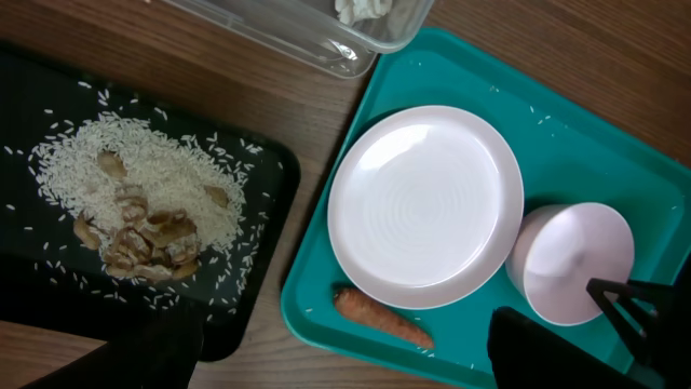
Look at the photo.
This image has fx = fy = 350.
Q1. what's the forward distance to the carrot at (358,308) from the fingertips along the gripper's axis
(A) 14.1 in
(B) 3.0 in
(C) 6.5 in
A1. C

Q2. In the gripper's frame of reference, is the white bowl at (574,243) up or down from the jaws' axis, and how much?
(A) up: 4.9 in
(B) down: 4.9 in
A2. B

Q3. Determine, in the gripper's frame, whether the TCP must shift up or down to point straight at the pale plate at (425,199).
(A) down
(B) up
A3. A

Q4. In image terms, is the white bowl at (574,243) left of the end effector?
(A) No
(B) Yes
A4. A

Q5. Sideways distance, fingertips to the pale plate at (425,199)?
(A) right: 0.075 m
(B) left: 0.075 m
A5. A

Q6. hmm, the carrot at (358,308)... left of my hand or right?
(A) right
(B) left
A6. A

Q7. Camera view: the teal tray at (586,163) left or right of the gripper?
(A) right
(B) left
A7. A

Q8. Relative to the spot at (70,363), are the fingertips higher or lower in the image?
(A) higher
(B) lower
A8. A

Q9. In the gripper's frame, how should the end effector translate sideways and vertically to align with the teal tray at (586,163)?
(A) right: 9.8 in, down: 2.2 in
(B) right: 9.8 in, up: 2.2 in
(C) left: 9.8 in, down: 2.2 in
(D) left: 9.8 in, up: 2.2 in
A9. A

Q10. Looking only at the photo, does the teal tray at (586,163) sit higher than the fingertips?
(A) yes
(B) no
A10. A

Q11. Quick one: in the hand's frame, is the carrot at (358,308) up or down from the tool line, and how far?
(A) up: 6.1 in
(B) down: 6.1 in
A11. B

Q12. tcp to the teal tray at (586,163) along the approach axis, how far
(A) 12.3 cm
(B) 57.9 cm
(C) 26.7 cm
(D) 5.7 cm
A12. C

